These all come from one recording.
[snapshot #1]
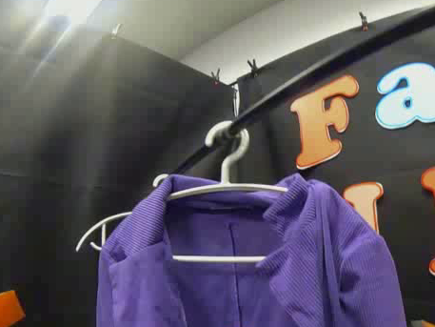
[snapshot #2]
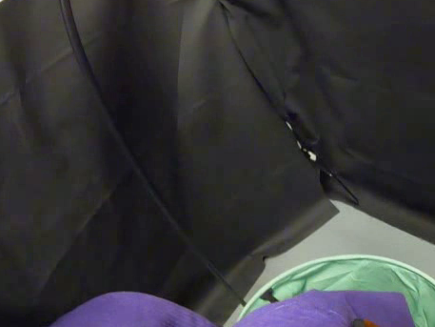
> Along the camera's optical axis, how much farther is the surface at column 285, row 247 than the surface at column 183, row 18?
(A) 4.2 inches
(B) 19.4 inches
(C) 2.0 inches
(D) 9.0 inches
D
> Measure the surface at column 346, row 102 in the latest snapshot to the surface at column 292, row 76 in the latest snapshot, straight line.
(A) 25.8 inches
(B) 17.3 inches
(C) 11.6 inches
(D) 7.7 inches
D
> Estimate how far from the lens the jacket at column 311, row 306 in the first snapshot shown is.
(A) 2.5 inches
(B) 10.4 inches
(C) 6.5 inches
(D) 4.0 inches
B
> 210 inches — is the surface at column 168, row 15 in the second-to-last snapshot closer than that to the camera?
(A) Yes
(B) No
A
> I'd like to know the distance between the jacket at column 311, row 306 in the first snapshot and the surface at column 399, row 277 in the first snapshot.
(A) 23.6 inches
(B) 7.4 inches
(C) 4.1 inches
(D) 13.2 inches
A
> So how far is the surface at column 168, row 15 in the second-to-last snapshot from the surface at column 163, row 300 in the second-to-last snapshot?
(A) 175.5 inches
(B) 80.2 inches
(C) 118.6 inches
C
